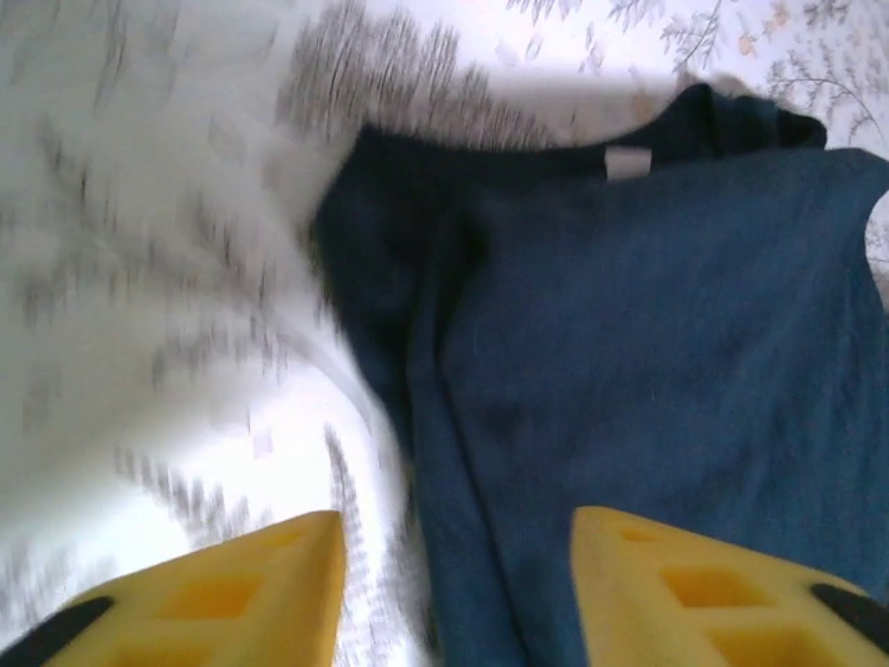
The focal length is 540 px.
In the photo, do the fingertips sit to the right or to the left of the white label?

left

Which way does the dark navy t-shirt at 656,346 need to move, left or right, to be horizontally centred in the photo?

left

To drag the white label across to the dark navy t-shirt at 656,346, does it go up or down in the image?

down

Does the gripper undershoot the dark navy t-shirt at 656,346 with its fingertips when it advances 2 in in its pointing direction? Return a boolean.

true

In the direction the gripper is pointing, would moving 3 in take the fingertips beyond the white label? Return a boolean.

false

